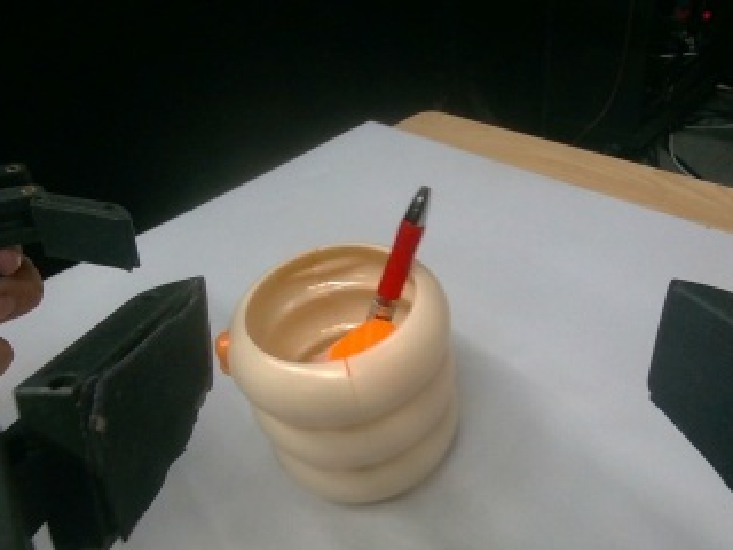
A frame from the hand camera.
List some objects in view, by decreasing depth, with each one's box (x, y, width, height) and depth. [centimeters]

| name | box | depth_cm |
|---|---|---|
| red pen | [369, 186, 62, 135] | 21.5 |
| beige ceramic cup | [218, 243, 240, 259] | 20.8 |

